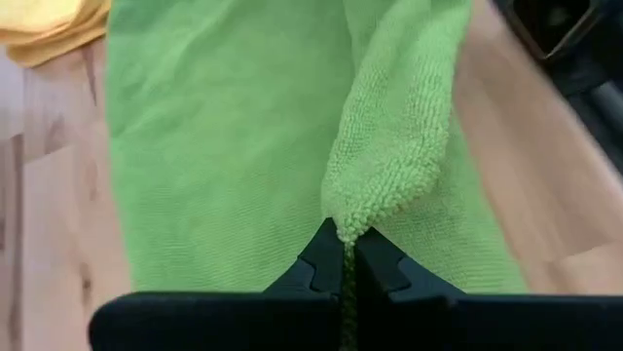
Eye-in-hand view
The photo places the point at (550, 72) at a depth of 0.177 meters.
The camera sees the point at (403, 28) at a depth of 0.143 meters.
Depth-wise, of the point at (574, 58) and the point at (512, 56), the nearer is the point at (574, 58).
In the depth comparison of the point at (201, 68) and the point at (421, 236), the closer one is the point at (421, 236).
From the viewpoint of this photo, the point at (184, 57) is 0.237 meters away.
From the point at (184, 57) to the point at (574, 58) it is 0.246 meters.
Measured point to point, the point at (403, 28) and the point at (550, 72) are 0.099 meters apart.
